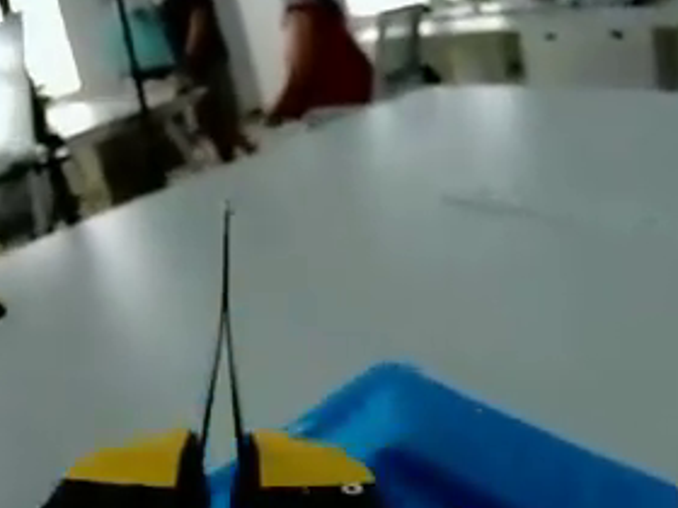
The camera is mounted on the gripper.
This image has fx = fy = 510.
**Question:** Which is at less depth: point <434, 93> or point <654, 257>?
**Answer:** Point <654, 257>.

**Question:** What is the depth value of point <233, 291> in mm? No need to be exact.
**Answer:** 474 mm.

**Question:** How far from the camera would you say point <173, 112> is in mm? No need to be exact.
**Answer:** 2157 mm.

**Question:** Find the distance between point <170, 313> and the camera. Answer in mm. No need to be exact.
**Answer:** 450 mm.

